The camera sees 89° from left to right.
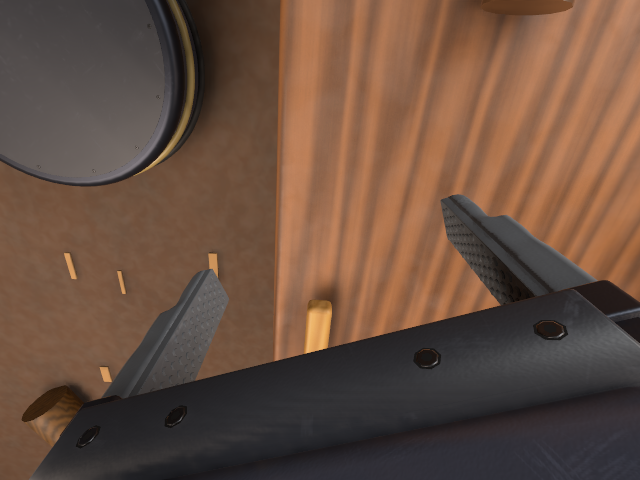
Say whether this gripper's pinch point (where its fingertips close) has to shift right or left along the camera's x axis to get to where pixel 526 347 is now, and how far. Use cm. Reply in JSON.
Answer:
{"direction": "right", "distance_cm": 3.1}

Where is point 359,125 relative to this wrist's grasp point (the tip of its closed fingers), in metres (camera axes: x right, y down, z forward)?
(0.043, -0.140, 0.224)

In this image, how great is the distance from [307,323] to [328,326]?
0.030 metres

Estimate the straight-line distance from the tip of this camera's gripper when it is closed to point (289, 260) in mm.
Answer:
309

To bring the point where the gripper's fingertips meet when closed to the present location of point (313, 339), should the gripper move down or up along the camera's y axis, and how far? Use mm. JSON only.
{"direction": "down", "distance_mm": 136}

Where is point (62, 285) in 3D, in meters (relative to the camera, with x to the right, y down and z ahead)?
(-0.980, 0.173, 1.240)

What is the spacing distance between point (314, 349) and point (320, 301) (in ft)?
0.241

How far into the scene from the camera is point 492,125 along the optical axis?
0.378 meters

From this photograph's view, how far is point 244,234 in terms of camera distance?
1.136 metres

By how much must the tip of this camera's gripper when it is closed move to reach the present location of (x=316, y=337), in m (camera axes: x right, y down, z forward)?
(-0.008, 0.133, 0.307)

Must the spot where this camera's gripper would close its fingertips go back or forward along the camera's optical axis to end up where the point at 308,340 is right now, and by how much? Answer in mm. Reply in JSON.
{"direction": "forward", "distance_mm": 311}

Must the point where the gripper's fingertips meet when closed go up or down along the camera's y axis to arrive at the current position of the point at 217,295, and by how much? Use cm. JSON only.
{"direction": "down", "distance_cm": 2.1}

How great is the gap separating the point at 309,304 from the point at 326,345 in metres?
0.069

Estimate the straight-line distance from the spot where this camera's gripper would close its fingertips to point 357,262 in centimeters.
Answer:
31.0

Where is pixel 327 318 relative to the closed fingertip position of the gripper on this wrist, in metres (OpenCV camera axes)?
(0.007, 0.102, 0.293)

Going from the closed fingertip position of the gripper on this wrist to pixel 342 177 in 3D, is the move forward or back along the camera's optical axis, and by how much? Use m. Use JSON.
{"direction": "forward", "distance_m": 0.251}

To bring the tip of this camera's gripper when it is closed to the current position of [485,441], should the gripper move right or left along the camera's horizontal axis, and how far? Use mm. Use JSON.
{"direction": "right", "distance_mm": 19}

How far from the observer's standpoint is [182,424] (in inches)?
2.47

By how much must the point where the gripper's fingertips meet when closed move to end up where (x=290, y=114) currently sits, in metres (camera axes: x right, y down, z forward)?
(-0.037, -0.151, 0.220)

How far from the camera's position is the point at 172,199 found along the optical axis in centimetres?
108.3
